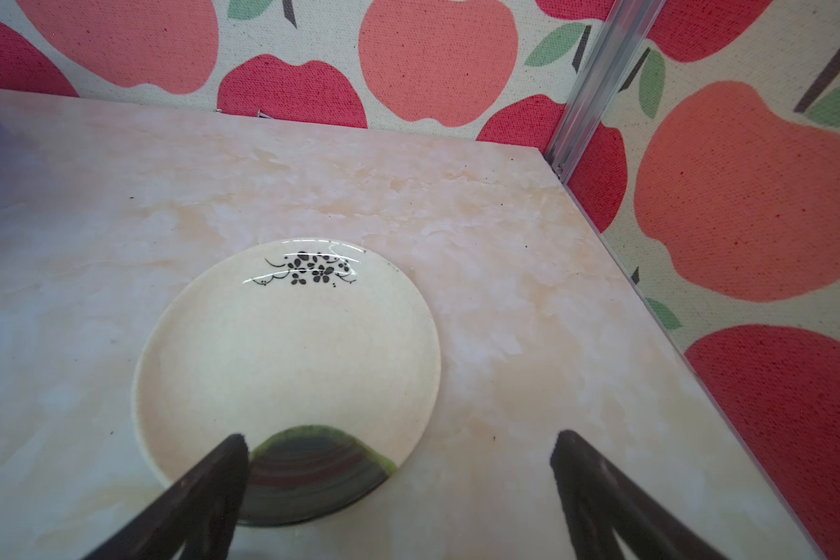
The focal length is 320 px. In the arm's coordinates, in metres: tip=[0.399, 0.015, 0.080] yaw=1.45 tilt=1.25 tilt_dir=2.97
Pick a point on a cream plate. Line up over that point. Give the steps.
Cream plate: at (290, 353)
Spot straight below the gripper: (375, 503)
Gap right in the picture ≈ -0.053 m
Gap up in the picture ≈ 0.067 m
Picture right, in the arm's axes = (cos(yaw), sin(yaw)) = (cos(1.45), sin(1.45)) = (0.121, 0.993)
Picture up, in the arm's axes = (-sin(yaw), cos(yaw)) = (-0.993, 0.121)
Move = gap right × picture right + gap up × picture up = -0.053 × (0.121, 0.993) + 0.067 × (-0.993, 0.121) = (-0.073, -0.045) m
Target = tip + move = (0.399, 0.015) + (-0.073, -0.045) = (0.326, -0.030) m
Length of the move = √((-0.073)² + (-0.045)²) = 0.086 m
Lined up before the move (within 0.02 m)? 0.086 ≥ 0.02, so no
